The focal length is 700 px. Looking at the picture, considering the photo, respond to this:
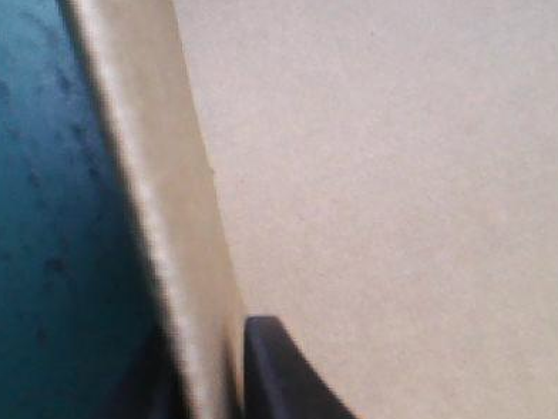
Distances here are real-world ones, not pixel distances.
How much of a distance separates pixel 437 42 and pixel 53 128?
11.0cm

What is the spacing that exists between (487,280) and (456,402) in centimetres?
3.5

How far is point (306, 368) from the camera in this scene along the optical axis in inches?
3.91

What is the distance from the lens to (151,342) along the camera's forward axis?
0.109m

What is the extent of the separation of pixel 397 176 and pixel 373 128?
0.58 inches

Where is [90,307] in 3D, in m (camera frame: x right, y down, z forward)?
(-0.054, 0.028, 0.198)

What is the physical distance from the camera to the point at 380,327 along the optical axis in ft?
0.658

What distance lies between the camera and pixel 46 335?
196 mm

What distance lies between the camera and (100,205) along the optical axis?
0.197 metres

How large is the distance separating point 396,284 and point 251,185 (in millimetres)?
49

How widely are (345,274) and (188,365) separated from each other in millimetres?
109

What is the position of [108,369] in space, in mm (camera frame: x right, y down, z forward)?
(-49, 46, 200)

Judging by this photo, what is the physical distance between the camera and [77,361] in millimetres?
198

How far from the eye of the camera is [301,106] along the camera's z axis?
0.633ft

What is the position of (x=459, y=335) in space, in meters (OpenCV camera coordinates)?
(0.050, 0.035, 0.205)

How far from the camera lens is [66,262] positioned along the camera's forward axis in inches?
7.72

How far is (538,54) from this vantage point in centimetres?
20.5

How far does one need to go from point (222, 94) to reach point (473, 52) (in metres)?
0.071
